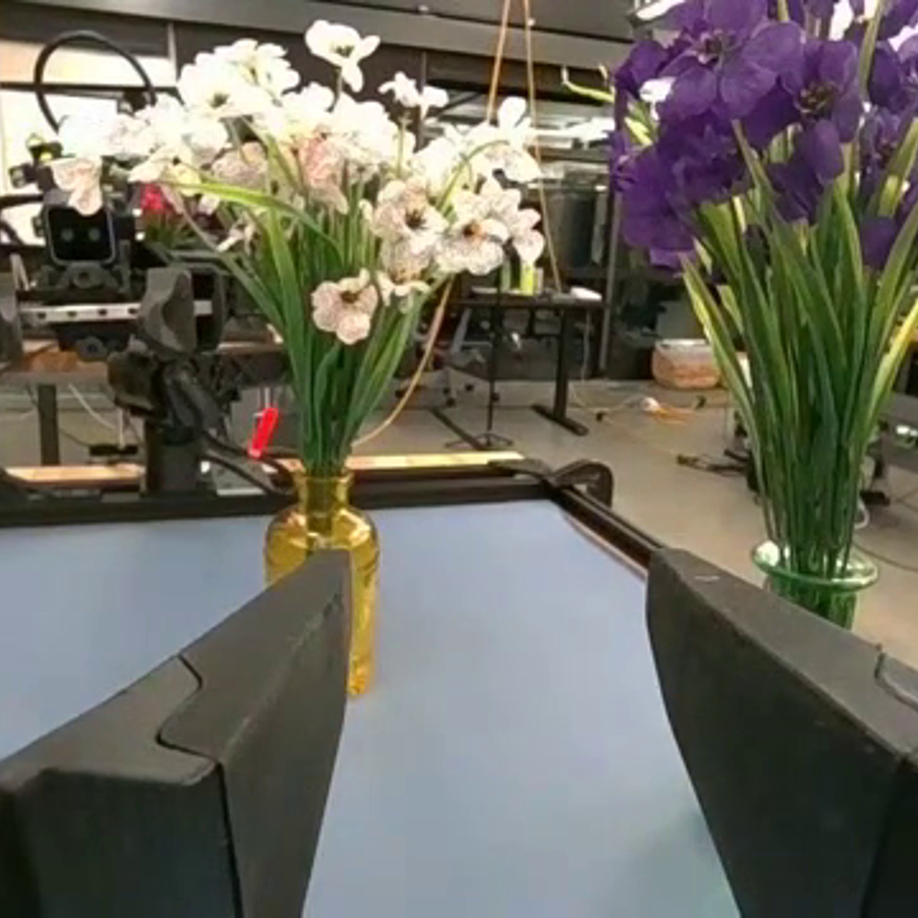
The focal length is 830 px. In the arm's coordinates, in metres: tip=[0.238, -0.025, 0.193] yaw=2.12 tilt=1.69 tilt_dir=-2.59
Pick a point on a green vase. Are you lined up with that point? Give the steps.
Green vase: pixel (830, 595)
Going straight down, the gripper lands: below the image
Offset right in the image ≈ 0.150 m
Offset up in the image ≈ 0.200 m
Image right, in the arm's axes = (cos(yaw), sin(yaw)) = (cos(2.12), sin(2.12)) = (-0.522, 0.853)
Image up, in the arm's axes = (-sin(yaw), cos(yaw)) = (-0.853, -0.522)
Move = offset right · image right + offset up · image up = 0.150 · (-0.522, 0.853) + 0.200 · (-0.853, -0.522) = (-0.249, 0.024) m
Goal = tip + move = (0.238, -0.025) + (-0.249, 0.024) = (-0.011, -0.001) m
Distance to move = √((-0.249)² + 0.024²) = 0.250 m
Lined up (within 0.02 m)? 0.250 ≥ 0.02, so no
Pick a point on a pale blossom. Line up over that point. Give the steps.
Pale blossom: pixel (348, 297)
Going straight down, the gripper lands: below the image
Offset right in the image ≈ -0.053 m
Offset up in the image ≈ 0.279 m
Image right, in the arm's axes = (cos(yaw), sin(yaw)) = (cos(2.12), sin(2.12)) = (-0.522, 0.853)
Image up, in the arm's axes = (-sin(yaw), cos(yaw)) = (-0.853, -0.522)
Move = offset right · image right + offset up · image up = -0.053 · (-0.522, 0.853) + 0.279 · (-0.853, -0.522) = (-0.210, -0.191) m
Goal = tip + move = (0.238, -0.025) + (-0.210, -0.191) = (0.028, -0.216) m
Distance to move = √((-0.210)² + (-0.191)²) = 0.284 m
Lined up to begin with (within 0.02 m)? 0.284 ≥ 0.02, so no
